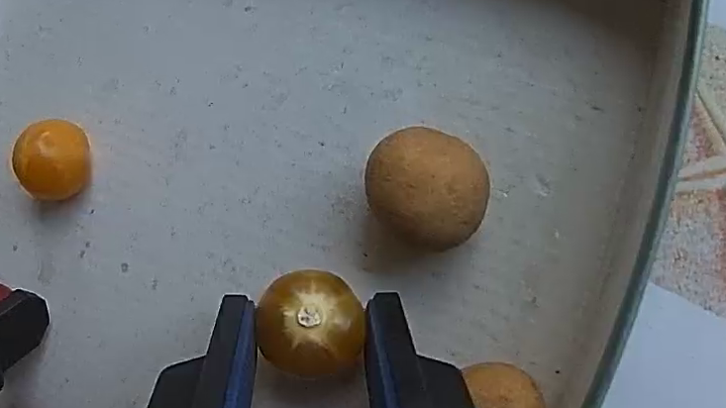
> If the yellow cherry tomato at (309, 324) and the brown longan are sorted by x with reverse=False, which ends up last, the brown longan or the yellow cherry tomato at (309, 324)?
the brown longan
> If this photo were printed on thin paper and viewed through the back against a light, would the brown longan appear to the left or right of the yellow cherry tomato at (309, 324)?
left
